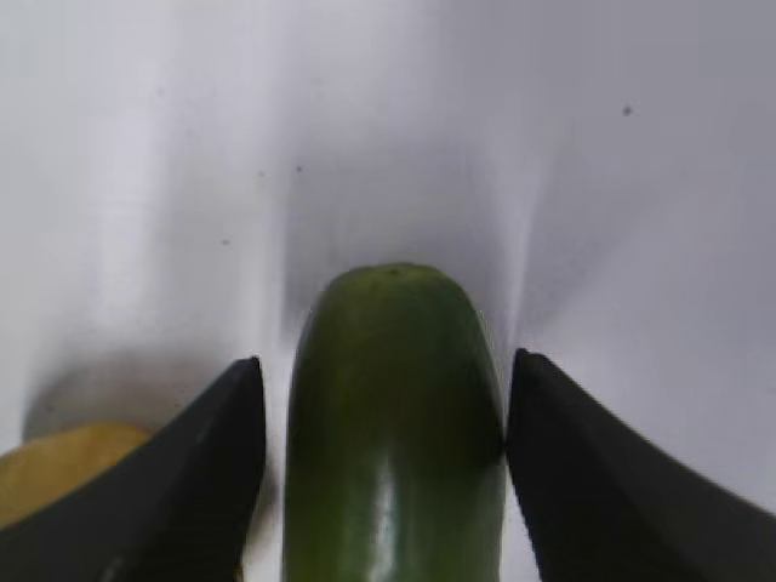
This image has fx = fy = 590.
Question: How far should you strafe to line up with the pear seen at (60, 467) (centimeters)? Format: JSON Use signs: + is right.
Answer: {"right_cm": -6.5}

Question: how far up or down should you move the gripper, in its own frame, to line up on the pear seen at (60, 467) (centimeters)? Format: JSON Count down as positive.
Answer: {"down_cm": 1.3}

Question: I'd like the distance from the camera to the pear seen at (60, 467). Report lengths in centimeters. Format: JSON
Answer: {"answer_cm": 12.0}

